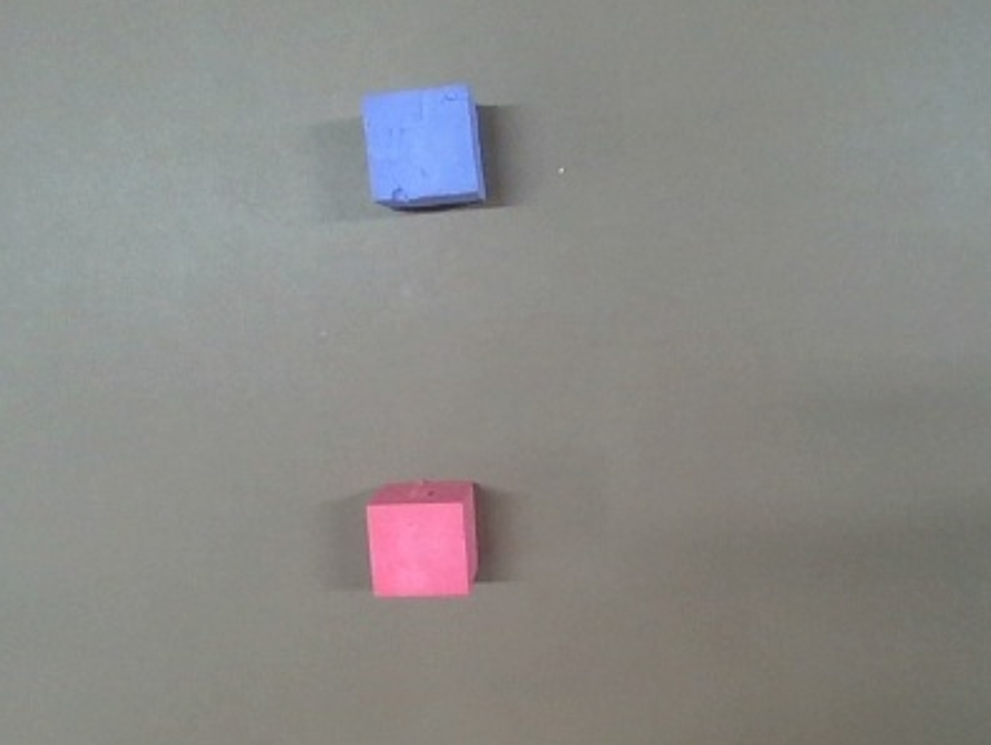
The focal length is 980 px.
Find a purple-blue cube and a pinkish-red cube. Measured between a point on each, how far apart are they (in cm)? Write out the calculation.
Purple-blue cube: pixel (423, 147), depth ≈ 55.4 cm
Pinkish-red cube: pixel (418, 542), depth ≈ 60.0 cm
Difference in the image plane ≈ 22.8 cm
Depth difference = 60.0 - 55.4 = 4.6 cm
Straight-line distance = sqrt(difference in the image plane^2 + depth difference^2) = sqrt(22.8^2 + 4.6^2) = 23.3 cm
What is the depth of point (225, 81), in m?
0.605
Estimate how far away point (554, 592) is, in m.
0.663
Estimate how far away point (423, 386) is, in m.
0.639
